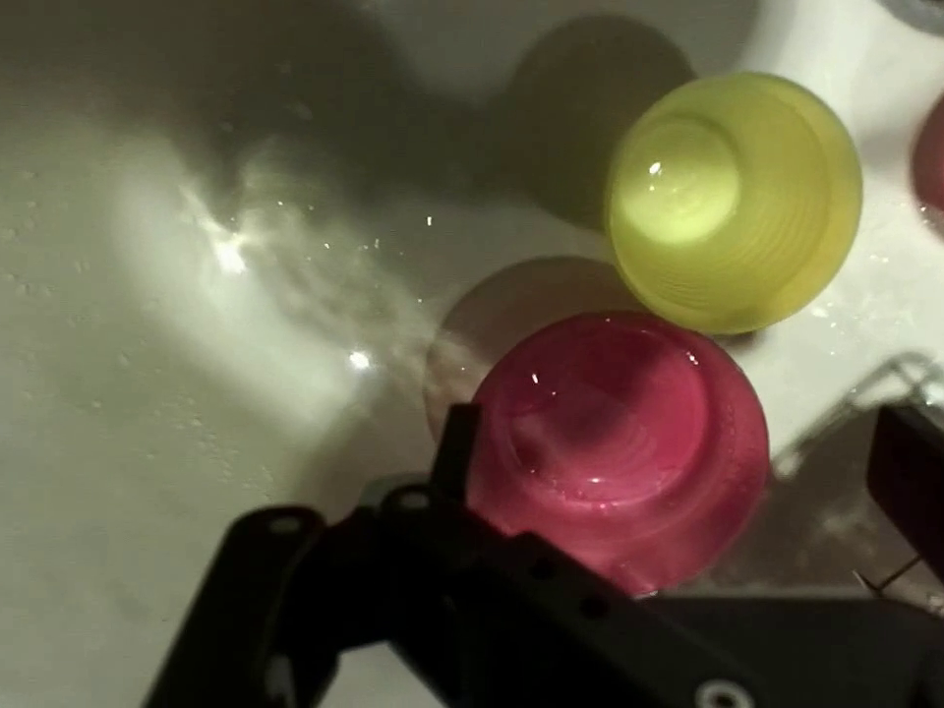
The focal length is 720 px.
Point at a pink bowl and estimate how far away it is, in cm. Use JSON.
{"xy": [621, 445], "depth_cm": 32.0}
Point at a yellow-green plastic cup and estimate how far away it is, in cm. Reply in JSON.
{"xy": [735, 195], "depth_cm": 28.6}
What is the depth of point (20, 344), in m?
0.230
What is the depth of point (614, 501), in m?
0.324
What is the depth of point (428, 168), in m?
0.288
